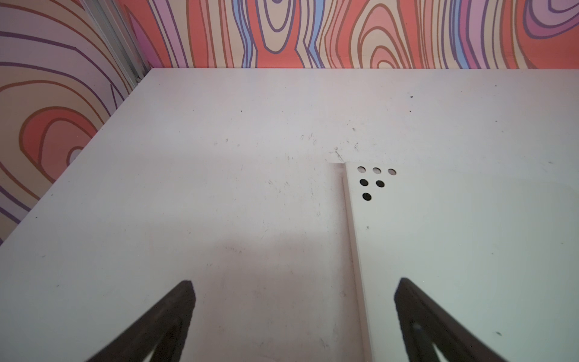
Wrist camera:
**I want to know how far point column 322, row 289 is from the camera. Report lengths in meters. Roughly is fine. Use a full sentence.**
From the lens, point column 322, row 289 is about 0.15 m away.

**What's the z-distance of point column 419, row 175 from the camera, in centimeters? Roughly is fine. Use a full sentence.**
In camera coordinates, point column 419, row 175 has a depth of 21 cm.

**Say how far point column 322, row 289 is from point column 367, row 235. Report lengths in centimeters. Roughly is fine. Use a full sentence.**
The segment joining point column 322, row 289 and point column 367, row 235 has a length of 6 cm.

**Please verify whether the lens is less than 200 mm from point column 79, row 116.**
No

